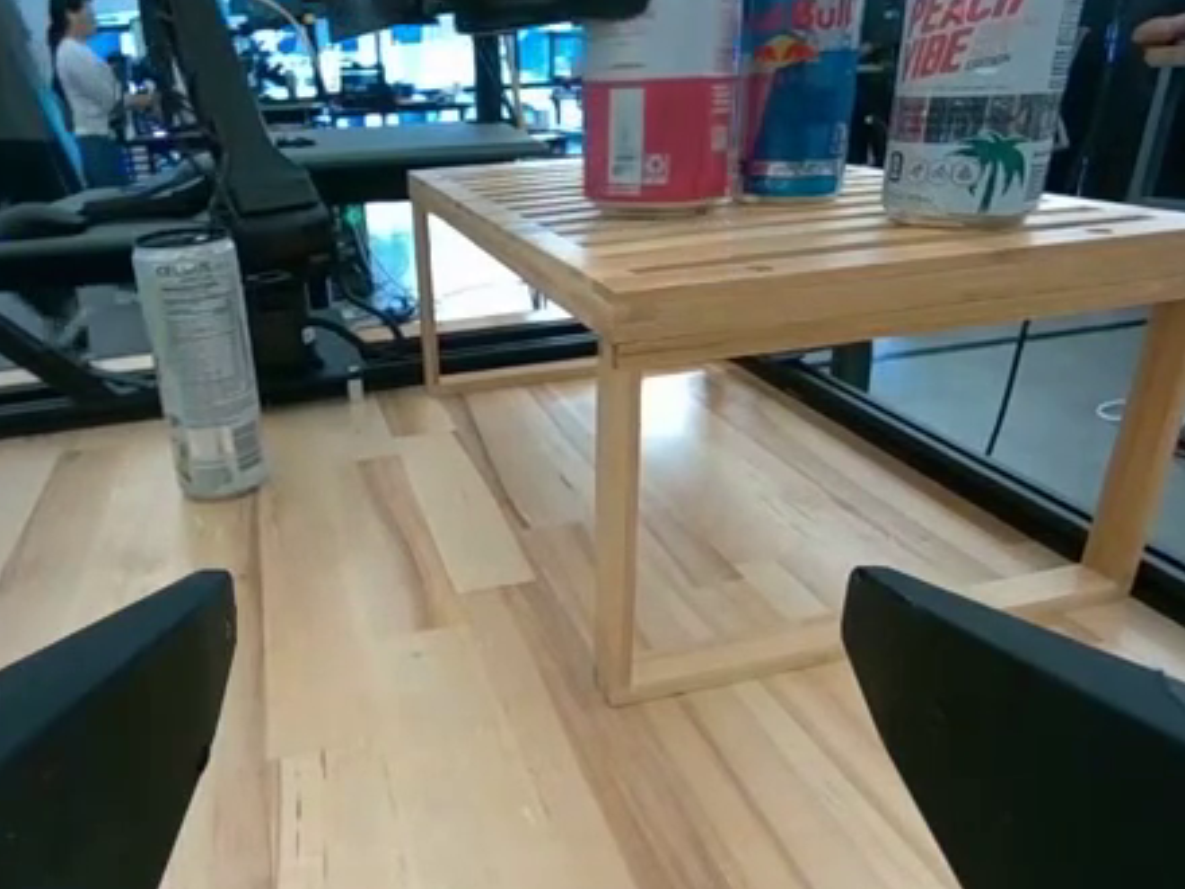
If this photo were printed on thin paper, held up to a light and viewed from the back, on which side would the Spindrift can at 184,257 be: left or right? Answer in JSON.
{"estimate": "right"}
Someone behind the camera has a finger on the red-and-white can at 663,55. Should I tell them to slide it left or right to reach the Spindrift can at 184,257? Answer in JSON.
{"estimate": "left"}
